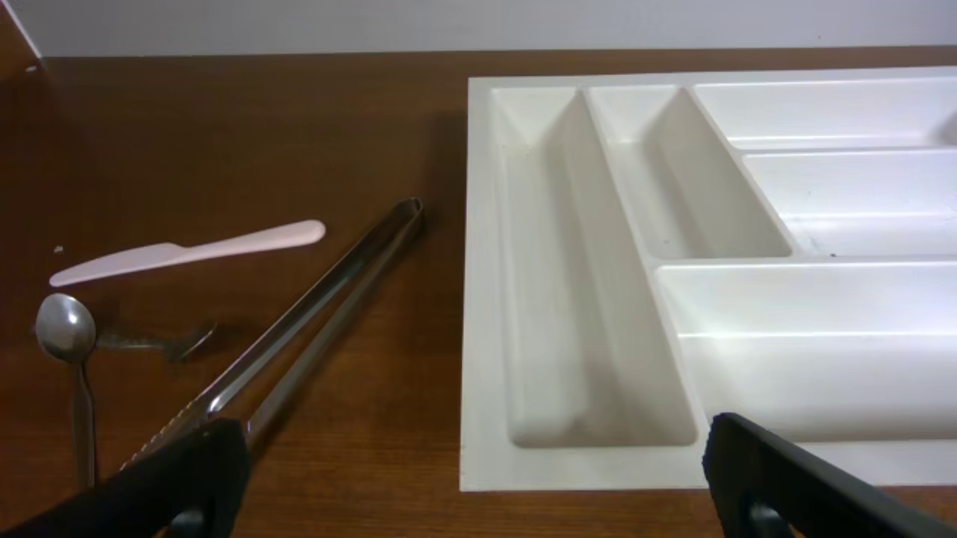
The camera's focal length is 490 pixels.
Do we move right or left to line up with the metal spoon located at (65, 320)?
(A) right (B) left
B
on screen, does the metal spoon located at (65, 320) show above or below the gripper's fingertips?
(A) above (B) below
A
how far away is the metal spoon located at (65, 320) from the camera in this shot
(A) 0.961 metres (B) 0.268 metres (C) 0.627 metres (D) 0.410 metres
B
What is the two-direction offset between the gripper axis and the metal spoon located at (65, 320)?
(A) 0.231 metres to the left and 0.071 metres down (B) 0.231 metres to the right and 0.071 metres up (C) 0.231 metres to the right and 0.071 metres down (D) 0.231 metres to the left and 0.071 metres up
A
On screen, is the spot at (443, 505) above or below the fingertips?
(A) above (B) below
B
